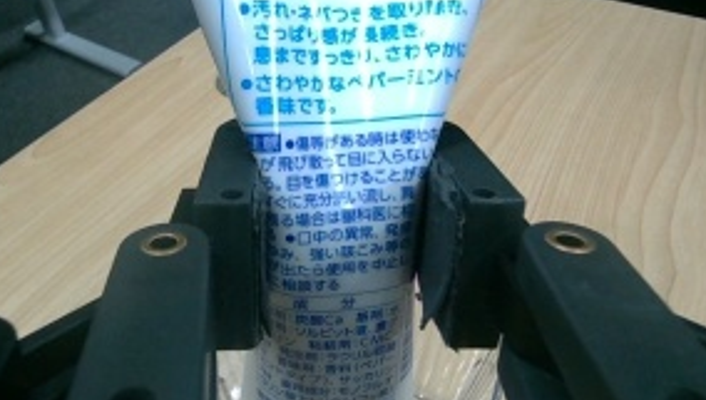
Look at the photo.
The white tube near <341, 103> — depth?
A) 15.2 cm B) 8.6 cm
B
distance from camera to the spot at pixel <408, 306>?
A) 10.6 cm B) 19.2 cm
A
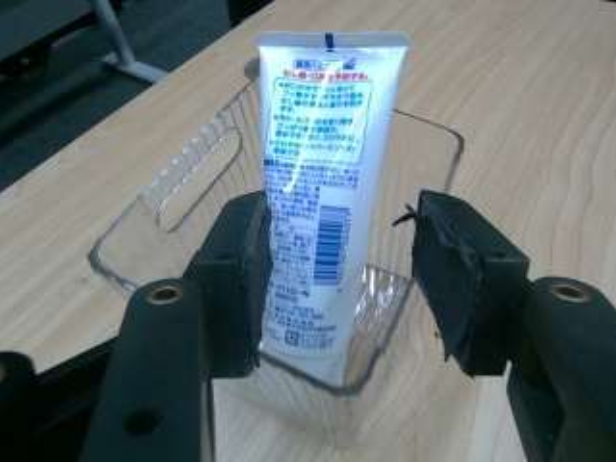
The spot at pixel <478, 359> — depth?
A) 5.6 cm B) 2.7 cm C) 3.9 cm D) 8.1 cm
D
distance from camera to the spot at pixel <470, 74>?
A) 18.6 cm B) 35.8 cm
B
